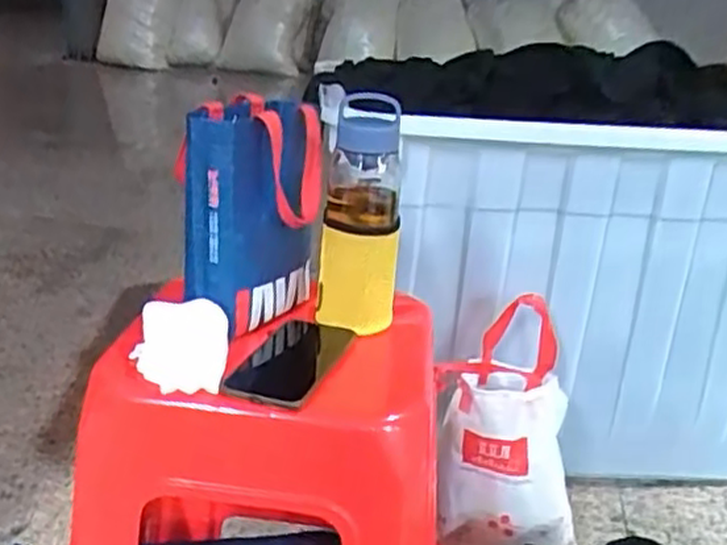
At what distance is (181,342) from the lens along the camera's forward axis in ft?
2.214

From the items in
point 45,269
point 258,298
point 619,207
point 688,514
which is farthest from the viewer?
point 45,269

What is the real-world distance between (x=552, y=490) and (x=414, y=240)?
426mm

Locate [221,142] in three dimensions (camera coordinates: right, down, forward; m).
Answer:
(-0.126, -0.115, 0.683)

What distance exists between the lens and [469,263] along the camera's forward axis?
4.083 feet

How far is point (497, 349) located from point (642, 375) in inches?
10.61

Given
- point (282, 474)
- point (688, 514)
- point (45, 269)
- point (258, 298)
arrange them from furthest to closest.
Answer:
point (45, 269)
point (688, 514)
point (258, 298)
point (282, 474)

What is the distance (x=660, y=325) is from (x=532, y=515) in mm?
389

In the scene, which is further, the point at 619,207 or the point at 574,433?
the point at 574,433

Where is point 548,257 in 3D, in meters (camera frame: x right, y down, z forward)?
(0.289, -0.024, 1.226)

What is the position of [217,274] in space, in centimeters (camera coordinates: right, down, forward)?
(-13.5, 0.2, 71.2)

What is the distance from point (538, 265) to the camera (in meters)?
1.240

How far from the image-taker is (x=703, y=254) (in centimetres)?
118.1

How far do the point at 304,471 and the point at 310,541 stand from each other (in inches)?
17.31

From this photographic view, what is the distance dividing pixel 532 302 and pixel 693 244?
0.265 metres

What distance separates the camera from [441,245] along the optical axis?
4.031 feet

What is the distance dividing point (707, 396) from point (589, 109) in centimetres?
49.7

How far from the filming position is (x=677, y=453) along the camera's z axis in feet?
4.338

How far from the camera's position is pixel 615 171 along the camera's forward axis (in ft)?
3.636

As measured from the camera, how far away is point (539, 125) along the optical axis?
41.28 inches

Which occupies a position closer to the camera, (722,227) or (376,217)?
(376,217)

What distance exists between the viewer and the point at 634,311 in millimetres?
1248
